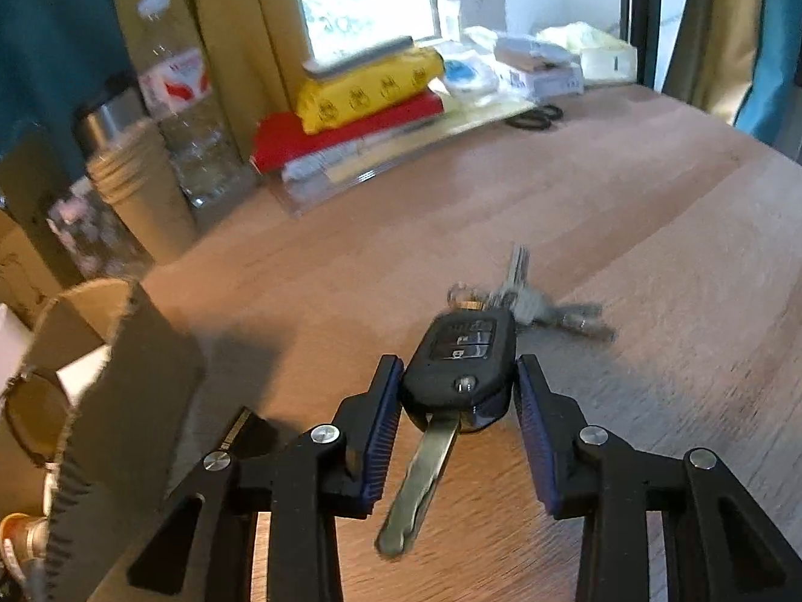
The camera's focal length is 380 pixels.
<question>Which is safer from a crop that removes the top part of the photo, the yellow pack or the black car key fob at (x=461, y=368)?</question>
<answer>the black car key fob</answer>
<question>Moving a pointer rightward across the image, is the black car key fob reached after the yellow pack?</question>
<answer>yes</answer>
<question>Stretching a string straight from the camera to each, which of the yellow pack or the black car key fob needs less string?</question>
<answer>the black car key fob</answer>
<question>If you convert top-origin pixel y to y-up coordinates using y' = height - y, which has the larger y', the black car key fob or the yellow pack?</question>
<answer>the yellow pack</answer>
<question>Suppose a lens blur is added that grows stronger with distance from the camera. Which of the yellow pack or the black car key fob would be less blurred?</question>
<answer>the black car key fob</answer>
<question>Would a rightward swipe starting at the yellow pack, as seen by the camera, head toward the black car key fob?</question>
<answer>yes</answer>
